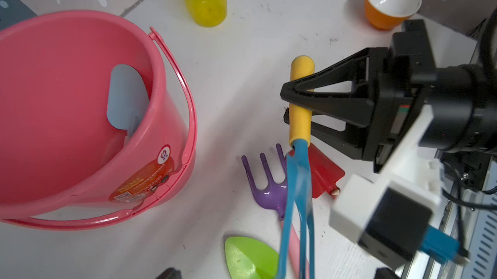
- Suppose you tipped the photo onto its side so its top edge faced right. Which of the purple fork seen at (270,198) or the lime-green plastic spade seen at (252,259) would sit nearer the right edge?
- the purple fork
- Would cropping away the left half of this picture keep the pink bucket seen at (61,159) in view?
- no
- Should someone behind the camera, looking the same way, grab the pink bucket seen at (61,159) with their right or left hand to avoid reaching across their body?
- left
